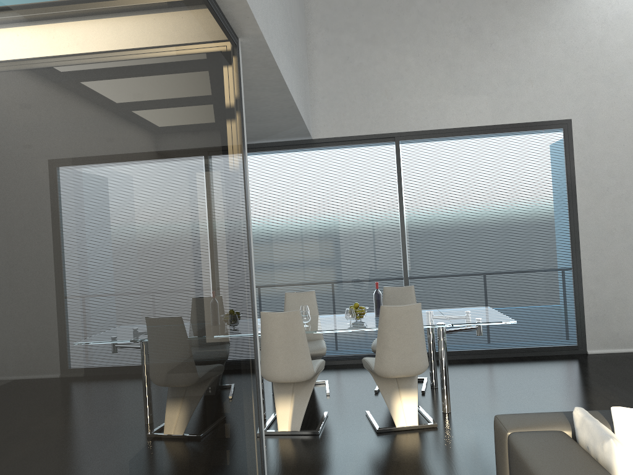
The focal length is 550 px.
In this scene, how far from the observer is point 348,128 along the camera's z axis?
6.51m

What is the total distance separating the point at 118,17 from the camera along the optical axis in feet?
5.15

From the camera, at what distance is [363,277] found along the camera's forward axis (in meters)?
6.49

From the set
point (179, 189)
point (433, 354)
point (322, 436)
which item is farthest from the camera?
point (433, 354)

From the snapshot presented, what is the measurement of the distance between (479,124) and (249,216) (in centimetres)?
408

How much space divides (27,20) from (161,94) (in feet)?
2.52

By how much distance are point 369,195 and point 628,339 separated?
338 cm

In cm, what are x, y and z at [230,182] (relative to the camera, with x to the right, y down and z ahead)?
(-44, -29, 283)

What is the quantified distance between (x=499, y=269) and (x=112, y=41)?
5625 millimetres

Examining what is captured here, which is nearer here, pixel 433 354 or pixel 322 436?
pixel 322 436

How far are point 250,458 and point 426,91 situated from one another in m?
4.86

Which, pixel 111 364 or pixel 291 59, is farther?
pixel 291 59

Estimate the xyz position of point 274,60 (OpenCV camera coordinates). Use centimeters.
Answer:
(-28, -119, 367)

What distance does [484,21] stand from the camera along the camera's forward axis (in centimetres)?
639

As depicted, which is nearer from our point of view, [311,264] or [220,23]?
[220,23]

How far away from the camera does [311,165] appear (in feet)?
21.5

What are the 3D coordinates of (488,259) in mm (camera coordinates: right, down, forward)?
(2003, 255, 6379)

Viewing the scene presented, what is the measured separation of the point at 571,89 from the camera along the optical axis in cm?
631

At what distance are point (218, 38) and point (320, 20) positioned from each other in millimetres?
4139

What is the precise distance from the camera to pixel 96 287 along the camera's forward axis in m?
1.34

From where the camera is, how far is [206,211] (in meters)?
2.34

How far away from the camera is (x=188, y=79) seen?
2201 mm

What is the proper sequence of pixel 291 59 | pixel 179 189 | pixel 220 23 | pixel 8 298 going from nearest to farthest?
pixel 8 298 < pixel 179 189 < pixel 220 23 < pixel 291 59
